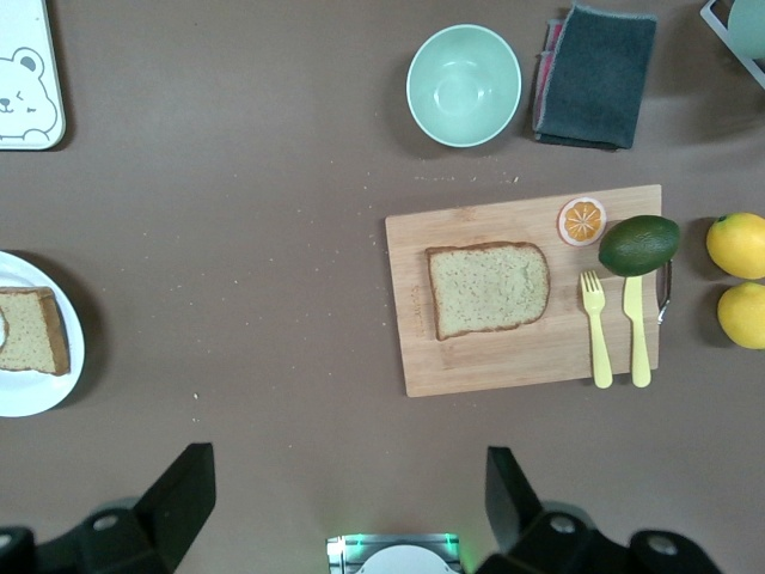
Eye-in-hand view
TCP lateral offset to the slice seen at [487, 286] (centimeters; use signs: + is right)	14
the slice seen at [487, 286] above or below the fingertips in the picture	above
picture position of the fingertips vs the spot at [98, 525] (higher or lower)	higher
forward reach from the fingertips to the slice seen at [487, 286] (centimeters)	39
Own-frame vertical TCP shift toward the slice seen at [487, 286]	up
